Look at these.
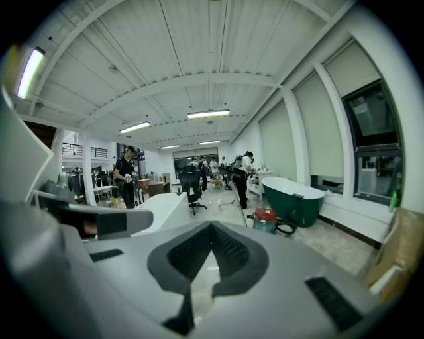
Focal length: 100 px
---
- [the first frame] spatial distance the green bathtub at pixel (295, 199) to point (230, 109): 10ft
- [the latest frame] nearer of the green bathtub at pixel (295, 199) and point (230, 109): The green bathtub at pixel (295, 199)
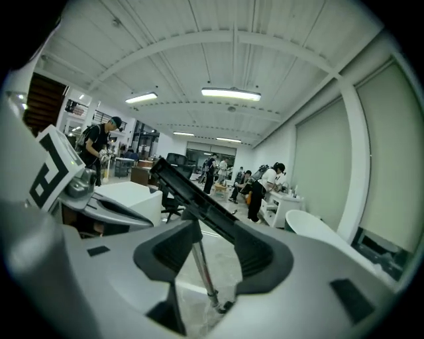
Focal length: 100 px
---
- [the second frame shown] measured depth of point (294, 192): 5ft
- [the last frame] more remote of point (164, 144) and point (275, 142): Point (164, 144)
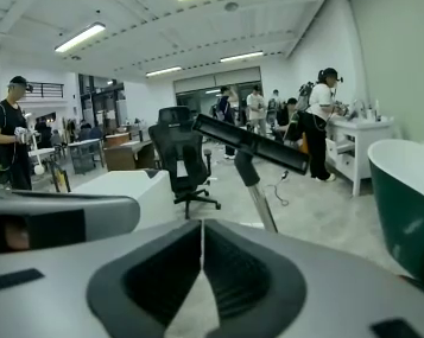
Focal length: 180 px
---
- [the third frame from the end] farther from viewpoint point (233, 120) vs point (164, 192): Point (233, 120)
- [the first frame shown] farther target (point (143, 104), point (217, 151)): Point (217, 151)
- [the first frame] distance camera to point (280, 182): 7ft
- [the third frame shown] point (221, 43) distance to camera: 13ft
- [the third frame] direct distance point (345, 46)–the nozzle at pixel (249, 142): 10ft
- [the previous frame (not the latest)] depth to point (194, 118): 12ft
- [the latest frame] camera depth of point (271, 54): 13ft
